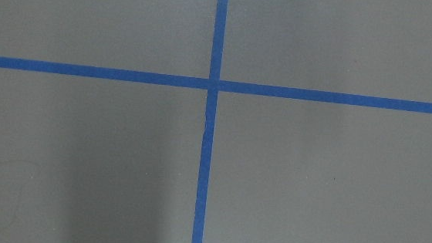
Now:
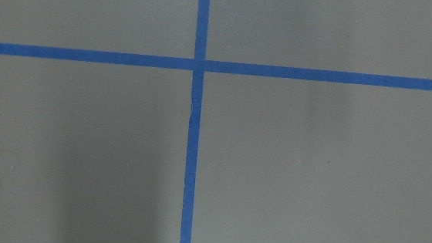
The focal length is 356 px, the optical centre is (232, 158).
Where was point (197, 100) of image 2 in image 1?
[210, 117]
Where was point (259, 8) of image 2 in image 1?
[271, 33]
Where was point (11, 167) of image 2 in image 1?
[31, 176]
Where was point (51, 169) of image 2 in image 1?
[69, 180]
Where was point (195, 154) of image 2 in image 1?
[207, 168]
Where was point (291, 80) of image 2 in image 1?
[299, 101]
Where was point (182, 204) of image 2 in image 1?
[194, 216]
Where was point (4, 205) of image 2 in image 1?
[22, 213]
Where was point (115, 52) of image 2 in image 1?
[134, 71]
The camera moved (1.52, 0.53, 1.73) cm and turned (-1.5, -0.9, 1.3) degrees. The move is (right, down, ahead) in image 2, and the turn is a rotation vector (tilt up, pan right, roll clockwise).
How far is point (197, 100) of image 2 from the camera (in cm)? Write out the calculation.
Same point in image 1: (210, 117)
Lens distortion: small
Without the rotation = (210, 117) rotated by (1.5, 0.9, -1.3) degrees = (215, 108)
Parallax in x = 215 - 197 = 18 px
Pixels from centre = 215 - 232 = -17 px
Depth = (focal length * move right - pixels from centre * move ahead) / parallax = (356 * 1.52 - (-17) * 1.73) / 18 = (541.12 - (-29.41)) / 18 = 570.53 / 18 = 31.7 cm
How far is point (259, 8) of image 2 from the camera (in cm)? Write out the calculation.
Same point in image 1: (271, 33)
Lens distortion: small
Without the rotation = (271, 33) rotated by (1.5, 0.9, -1.3) degrees = (274, 21)
Parallax in x = 274 - 259 = 15 px
Pixels from centre = 274 - 232 = 42 px
Depth = (focal length * move right - pixels from centre * move ahead) / parallax = (356 * 1.52 - 42 * 1.73) / 15 = (541.12 - 72.66) / 15 = 468.46 / 15 = 31.2 cm
